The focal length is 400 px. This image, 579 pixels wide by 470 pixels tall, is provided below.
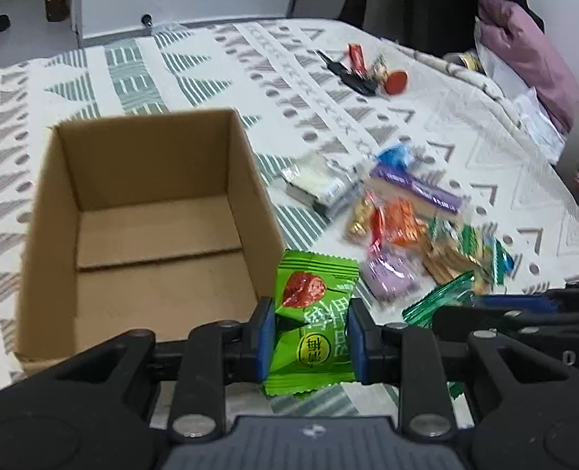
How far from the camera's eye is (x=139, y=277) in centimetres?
31.3

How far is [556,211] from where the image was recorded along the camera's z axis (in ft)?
1.47

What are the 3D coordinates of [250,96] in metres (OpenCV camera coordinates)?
(-0.054, -0.184, 0.512)

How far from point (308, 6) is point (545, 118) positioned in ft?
4.15

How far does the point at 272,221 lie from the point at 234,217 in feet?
0.38

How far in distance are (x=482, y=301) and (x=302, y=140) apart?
12.57 inches

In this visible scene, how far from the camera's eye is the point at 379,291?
13.30 inches

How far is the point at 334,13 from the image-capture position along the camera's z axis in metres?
1.42

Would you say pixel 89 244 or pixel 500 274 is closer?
pixel 89 244

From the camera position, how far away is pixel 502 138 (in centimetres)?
51.7

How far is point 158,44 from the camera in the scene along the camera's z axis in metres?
0.57

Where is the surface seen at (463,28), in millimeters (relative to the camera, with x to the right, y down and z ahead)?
(384, -456, 751)

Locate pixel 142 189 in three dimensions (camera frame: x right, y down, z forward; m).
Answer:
(-0.135, -0.040, 0.348)

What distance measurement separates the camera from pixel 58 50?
1.33 m

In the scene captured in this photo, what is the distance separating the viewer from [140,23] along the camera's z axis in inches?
54.72

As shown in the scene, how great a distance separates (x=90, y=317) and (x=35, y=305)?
8.6cm

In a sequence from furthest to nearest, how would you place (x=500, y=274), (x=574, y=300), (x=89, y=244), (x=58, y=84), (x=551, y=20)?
(x=551, y=20)
(x=58, y=84)
(x=500, y=274)
(x=89, y=244)
(x=574, y=300)

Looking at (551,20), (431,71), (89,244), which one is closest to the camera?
(89,244)

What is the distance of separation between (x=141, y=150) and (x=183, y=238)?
8.4 centimetres

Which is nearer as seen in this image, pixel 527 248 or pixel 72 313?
pixel 72 313

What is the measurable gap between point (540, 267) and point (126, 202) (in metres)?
0.45

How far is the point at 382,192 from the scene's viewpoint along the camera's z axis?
1.396 ft
